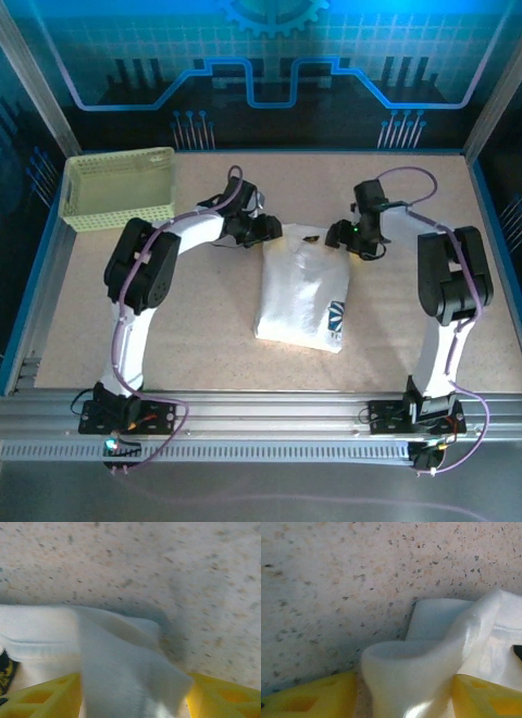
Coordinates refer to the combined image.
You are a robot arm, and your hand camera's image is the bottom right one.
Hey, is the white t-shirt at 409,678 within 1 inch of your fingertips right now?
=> Yes
